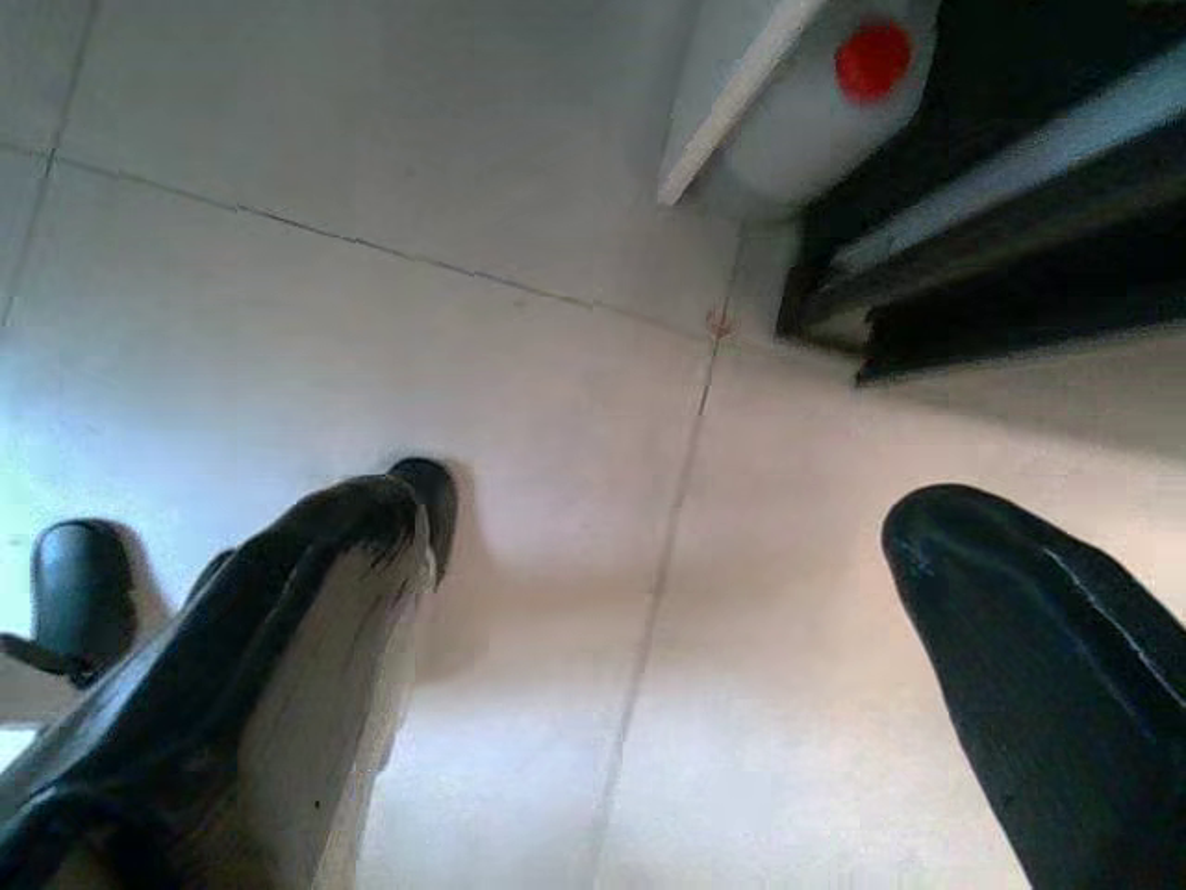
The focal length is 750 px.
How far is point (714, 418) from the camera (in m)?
0.687
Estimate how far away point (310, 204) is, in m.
0.623
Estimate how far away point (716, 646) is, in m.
0.691
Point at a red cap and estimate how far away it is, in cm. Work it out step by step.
Location: (875, 56)
Edges: (850, 37), (895, 83)
Apparent size = √((895 − 850)² + (83 − 37)²) = 64 px
True size ≈ 4.1 cm
Depth = focal length × true size / apparent size = 750 × 4.1 / 64 = 48.0 cm
